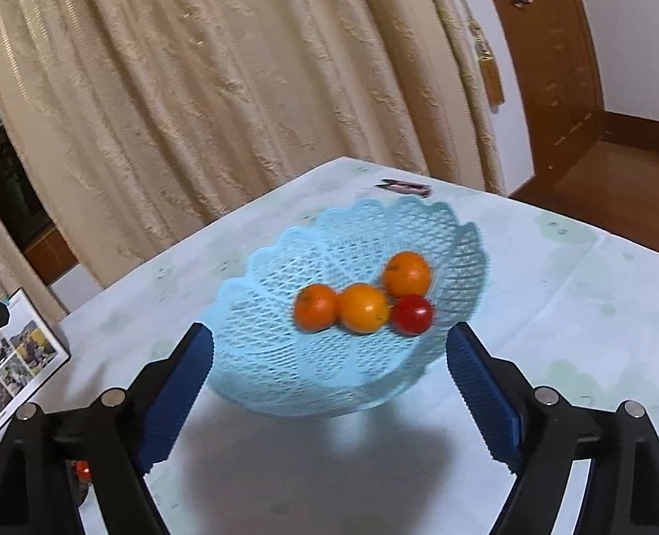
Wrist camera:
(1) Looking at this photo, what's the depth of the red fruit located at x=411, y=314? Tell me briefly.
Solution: Roughly 22.4 centimetres.
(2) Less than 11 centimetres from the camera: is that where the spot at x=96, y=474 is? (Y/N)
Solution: Y
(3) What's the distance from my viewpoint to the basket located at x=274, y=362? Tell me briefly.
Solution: About 25.6 centimetres from the camera.
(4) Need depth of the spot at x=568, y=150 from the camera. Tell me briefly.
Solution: About 143.4 centimetres from the camera.
